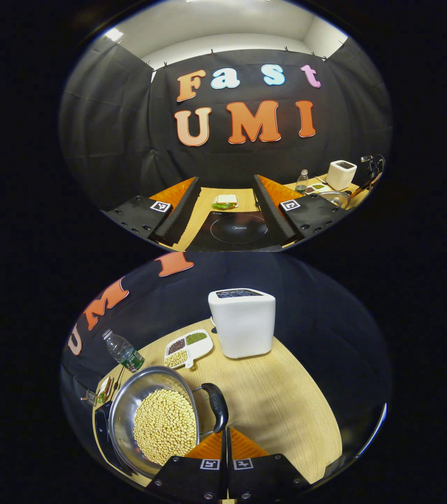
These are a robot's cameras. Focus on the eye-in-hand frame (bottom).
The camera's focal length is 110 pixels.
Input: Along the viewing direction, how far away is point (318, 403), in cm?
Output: Point (318, 403) sits about 15.9 cm away.
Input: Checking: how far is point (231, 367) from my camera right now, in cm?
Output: Approximately 25.7 cm.
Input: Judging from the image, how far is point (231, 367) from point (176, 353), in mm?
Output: That's roughly 177 mm.
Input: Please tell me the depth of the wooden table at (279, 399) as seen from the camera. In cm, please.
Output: Somewhere near 18.7 cm.
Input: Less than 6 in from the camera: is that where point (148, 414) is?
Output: no
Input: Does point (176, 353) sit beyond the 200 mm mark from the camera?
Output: yes
